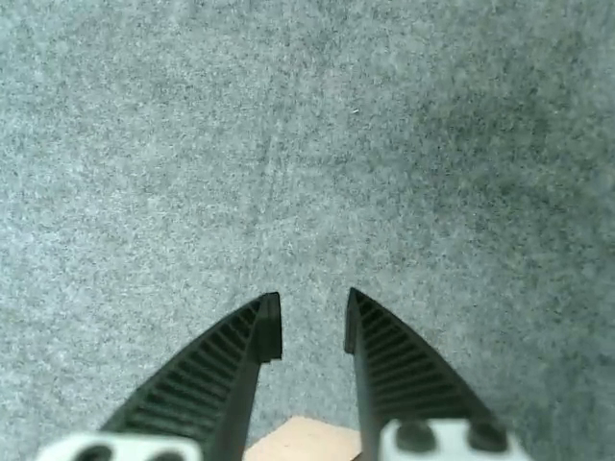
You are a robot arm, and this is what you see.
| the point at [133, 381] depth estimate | 9 inches. |
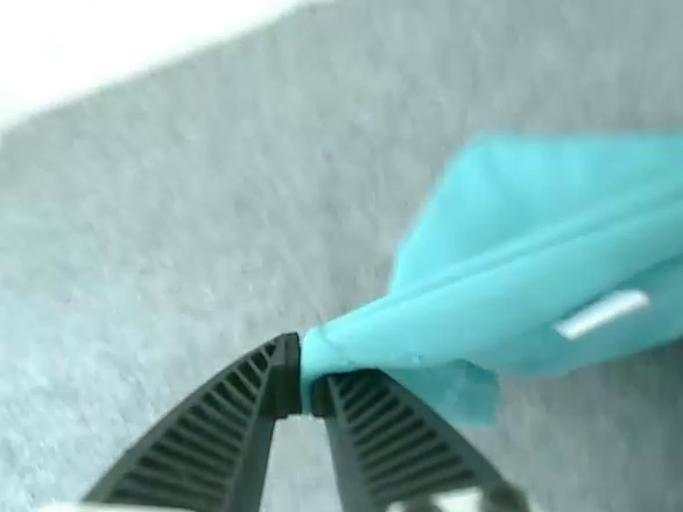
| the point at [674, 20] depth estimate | 13 inches. |
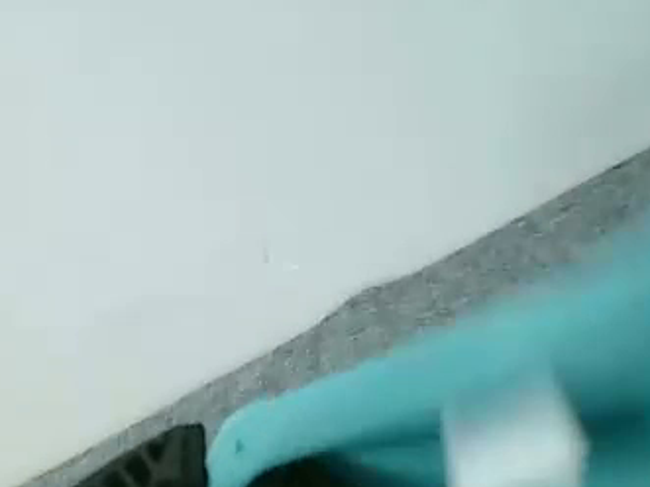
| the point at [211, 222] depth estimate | 15 inches. |
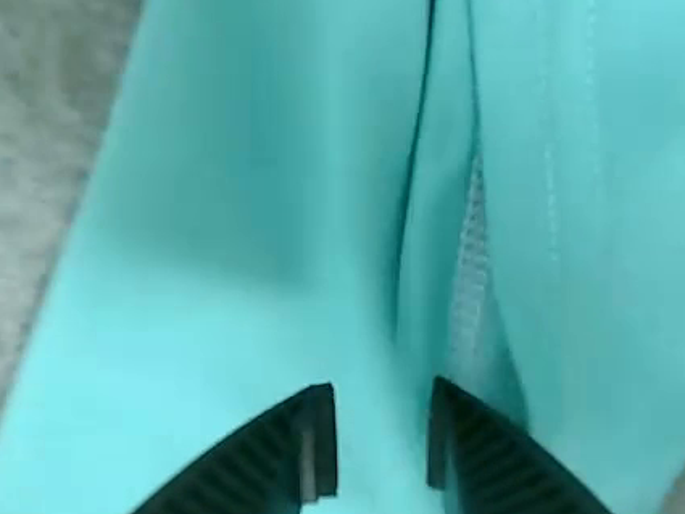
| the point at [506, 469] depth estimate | 4 inches. |
